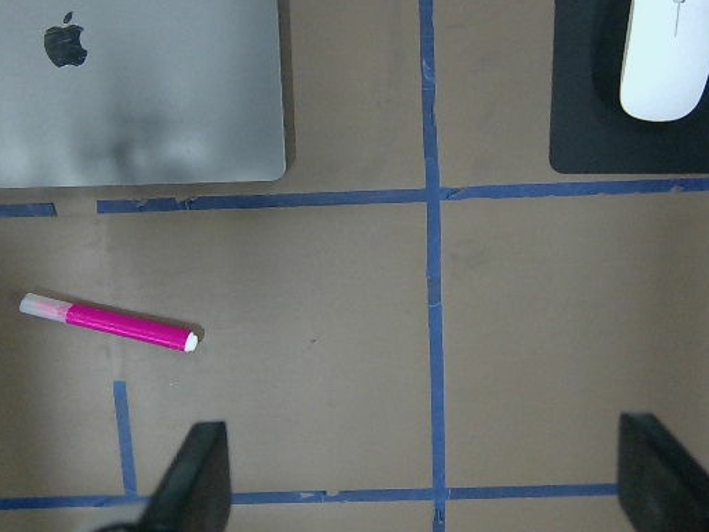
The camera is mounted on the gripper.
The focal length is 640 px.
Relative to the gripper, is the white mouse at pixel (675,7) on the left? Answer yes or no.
no
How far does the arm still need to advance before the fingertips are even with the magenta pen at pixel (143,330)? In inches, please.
12.6 in along the approach axis.
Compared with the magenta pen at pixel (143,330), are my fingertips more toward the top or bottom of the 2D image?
The fingertips are nearer the bottom of the 2D image than the magenta pen at pixel (143,330).
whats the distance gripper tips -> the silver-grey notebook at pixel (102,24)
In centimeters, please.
Approximately 39.9 cm.
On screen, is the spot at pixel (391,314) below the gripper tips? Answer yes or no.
No.
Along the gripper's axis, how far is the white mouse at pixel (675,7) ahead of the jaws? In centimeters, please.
28.5 cm ahead.
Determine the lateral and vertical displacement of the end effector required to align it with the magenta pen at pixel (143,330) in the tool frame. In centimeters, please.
Go 18.6 cm to the left and 7.7 cm down.
